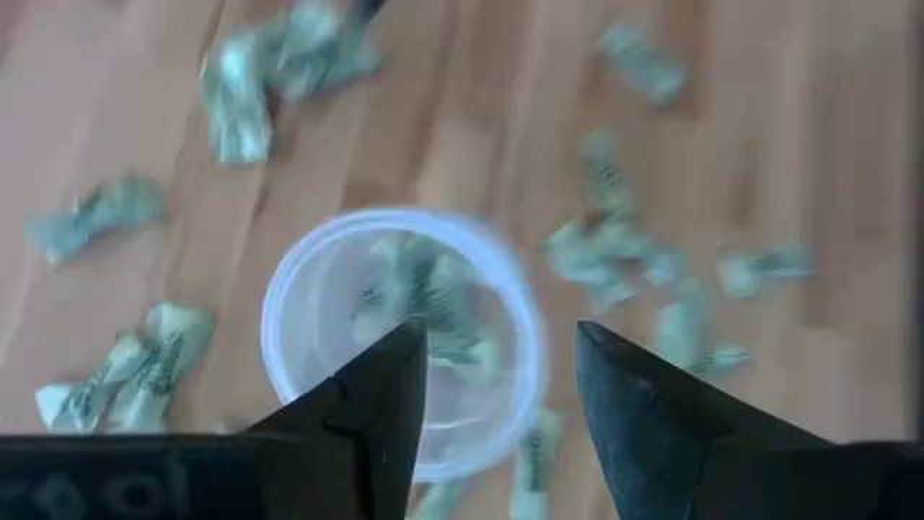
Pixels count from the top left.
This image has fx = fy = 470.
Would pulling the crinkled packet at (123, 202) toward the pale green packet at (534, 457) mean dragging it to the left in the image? no
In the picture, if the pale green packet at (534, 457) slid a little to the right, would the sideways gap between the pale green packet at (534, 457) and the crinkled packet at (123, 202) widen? yes
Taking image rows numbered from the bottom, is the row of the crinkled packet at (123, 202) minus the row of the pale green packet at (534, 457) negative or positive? positive
